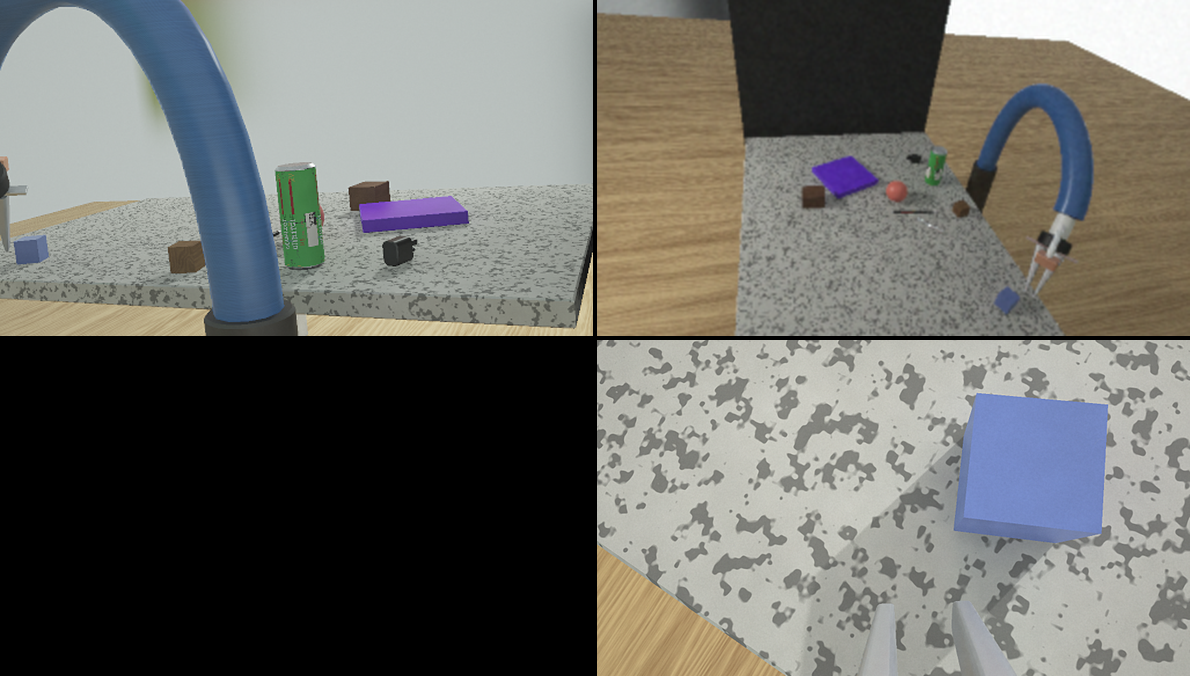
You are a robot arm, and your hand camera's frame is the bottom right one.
What's the image-vertical offset of the block located at column 1032, row 468 from the gripper's line in the wrist camera, in m? Round it. Answer in JSON. Count down as positive. -> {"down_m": -0.04}
What's the range from the camera to the block located at column 1032, row 468, in m? Round it. Answer in JSON. -> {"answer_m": 0.11}
Determine if the block located at column 1032, row 468 is positioned left of the end effector. Answer in JSON. -> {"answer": false}
